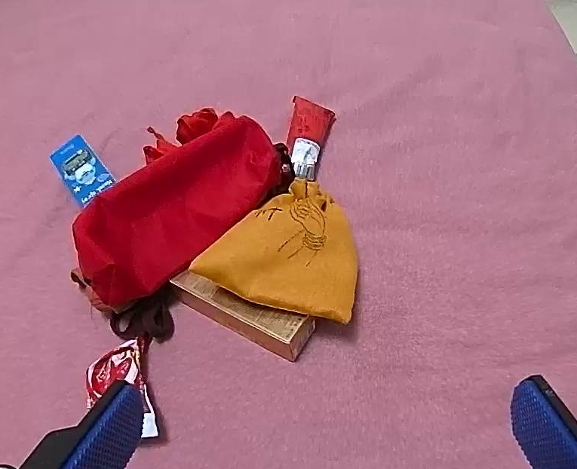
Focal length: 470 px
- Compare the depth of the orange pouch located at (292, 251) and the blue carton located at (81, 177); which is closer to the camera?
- The orange pouch
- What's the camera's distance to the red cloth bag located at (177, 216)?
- 38.5cm
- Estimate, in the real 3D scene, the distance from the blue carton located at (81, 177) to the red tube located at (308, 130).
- 24.0cm
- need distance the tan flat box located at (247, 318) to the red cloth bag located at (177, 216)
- 10.6cm
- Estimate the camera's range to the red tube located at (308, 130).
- 45.6cm
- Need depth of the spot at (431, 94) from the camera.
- 49.4cm
